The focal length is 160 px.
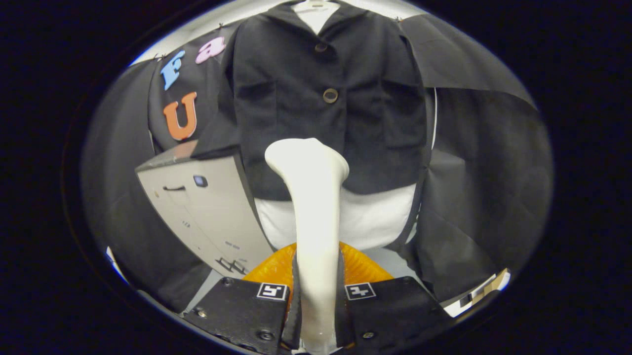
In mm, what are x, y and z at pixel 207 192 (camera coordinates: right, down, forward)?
(-274, 34, 315)

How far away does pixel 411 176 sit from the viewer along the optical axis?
269 millimetres

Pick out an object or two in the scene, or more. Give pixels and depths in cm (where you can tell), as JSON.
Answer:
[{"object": "black buttoned jacket", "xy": [326, 98], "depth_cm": 21.7}, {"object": "white garment steamer", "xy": [313, 217]}]

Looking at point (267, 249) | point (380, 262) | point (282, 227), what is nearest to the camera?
point (282, 227)

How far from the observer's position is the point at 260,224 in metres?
0.37

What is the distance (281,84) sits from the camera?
20.3 cm

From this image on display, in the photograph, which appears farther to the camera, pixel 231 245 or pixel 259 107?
pixel 231 245

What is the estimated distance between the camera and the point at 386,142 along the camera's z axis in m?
0.25

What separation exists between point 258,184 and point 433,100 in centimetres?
96.5

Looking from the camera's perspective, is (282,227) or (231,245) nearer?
(282,227)

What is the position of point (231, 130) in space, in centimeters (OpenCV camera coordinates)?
(-17.4, -11.0, 26.2)

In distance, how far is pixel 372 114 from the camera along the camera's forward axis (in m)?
0.23

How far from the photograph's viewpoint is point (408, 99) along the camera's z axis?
8.37 inches

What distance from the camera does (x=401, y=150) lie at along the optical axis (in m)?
0.25

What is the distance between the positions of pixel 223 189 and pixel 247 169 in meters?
0.12

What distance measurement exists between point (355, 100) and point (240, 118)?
0.619ft

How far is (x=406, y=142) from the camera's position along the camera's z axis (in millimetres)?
246

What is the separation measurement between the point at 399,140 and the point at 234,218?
42.3 cm
